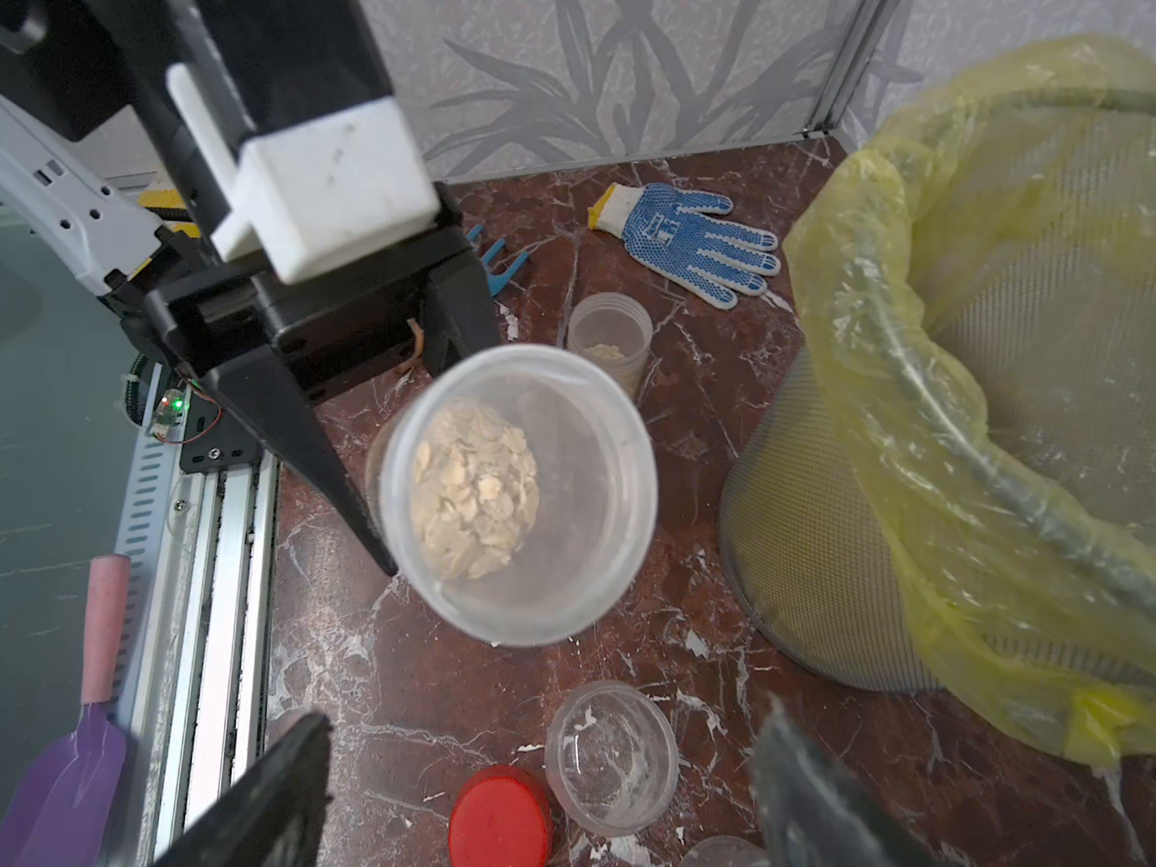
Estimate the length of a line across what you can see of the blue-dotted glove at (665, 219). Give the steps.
True size ≈ 20.5 cm
Edges: (610, 187), (763, 277)
Size in pixels = √((763 - 610)² + (277 - 187)²) = 178 px
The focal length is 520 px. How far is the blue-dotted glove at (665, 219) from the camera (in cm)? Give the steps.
Distance = focal length × true size / size in pixels = 520 × 20.5 / 178 = 59.9 cm
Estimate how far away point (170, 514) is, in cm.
45.9
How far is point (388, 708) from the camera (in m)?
0.393
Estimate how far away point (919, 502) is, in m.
0.189
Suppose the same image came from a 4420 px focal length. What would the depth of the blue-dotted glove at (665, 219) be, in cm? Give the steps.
Distance = focal length × true size / size in pixels = 4420 × 20.5 / 178 = 509.0 cm
